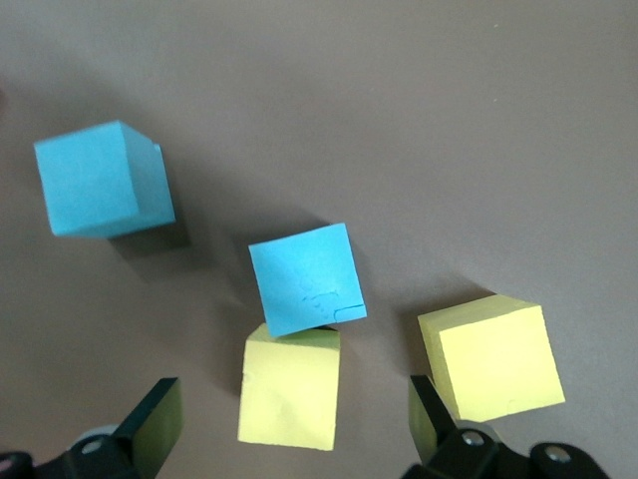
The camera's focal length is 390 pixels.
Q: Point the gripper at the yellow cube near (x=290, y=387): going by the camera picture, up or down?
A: Down
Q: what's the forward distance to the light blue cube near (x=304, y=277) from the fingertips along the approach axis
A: 3.1 inches
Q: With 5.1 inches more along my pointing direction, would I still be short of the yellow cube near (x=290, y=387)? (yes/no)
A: No
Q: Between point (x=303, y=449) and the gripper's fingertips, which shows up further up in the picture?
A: The gripper's fingertips
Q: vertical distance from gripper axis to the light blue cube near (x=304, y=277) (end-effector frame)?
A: 1.1 inches up
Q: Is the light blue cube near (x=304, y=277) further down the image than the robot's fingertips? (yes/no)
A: No
